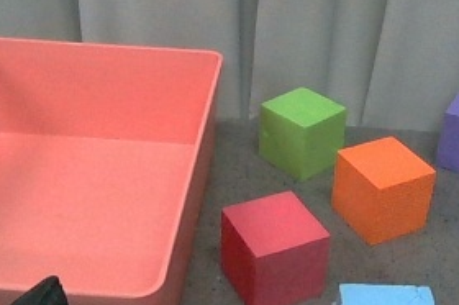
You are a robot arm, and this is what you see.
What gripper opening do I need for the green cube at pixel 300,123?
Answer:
Approx. 0.083 metres
